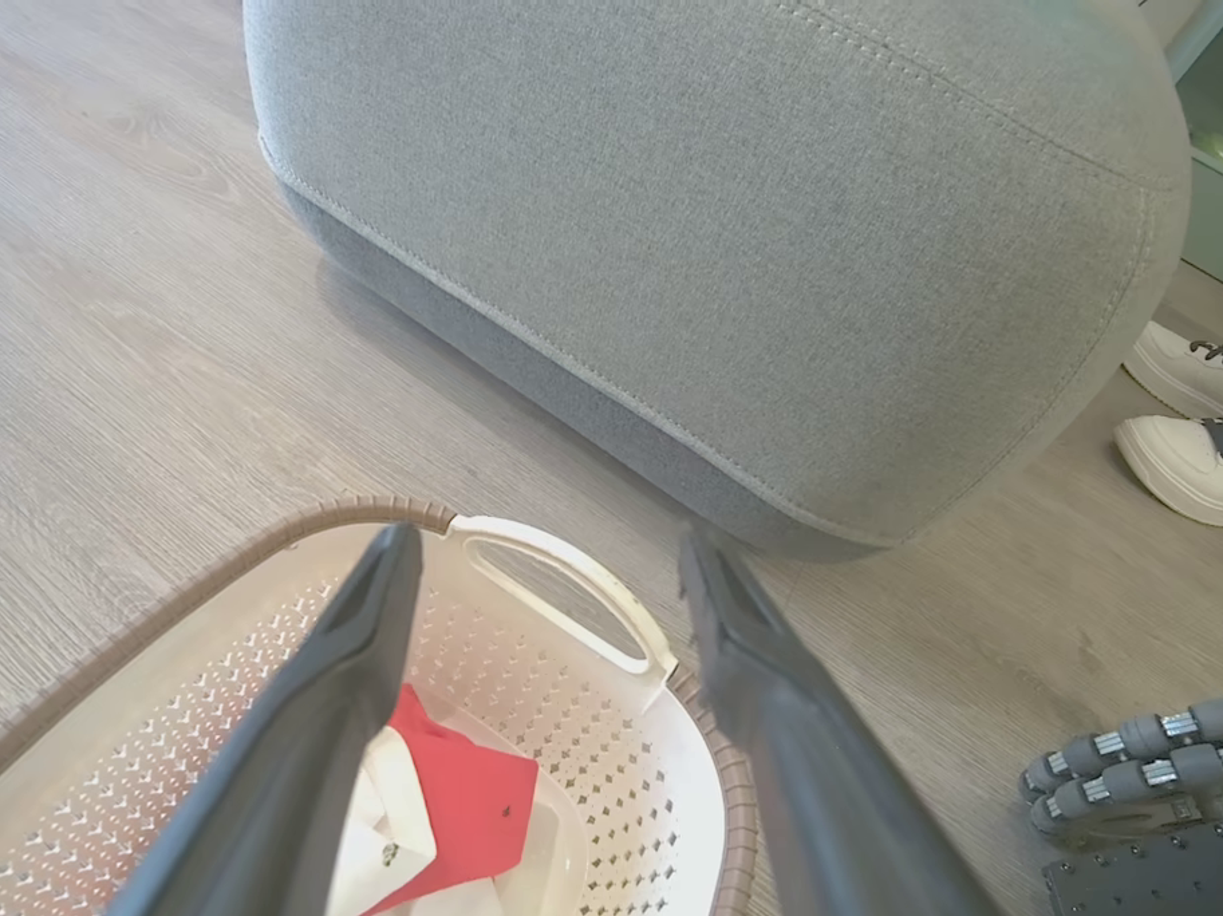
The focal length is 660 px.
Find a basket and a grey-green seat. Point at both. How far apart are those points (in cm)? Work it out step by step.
Basket: at (573, 575), depth ≈ 27.4 cm
Grey-green seat: at (721, 241), depth ≈ 33.0 cm
Offset in the image plane ≈ 17.5 cm
Depth offset = 33.0 − 27.4 = 5.6 cm
Straight-line distance = √(offset in the image plane² + depth offset²) = √(17.5² + 5.6²) = 18.4 cm
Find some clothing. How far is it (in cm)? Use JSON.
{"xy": [468, 818], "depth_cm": 28.7}
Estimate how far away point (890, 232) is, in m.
0.291
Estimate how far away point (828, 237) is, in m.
0.304
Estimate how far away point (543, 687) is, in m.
0.323
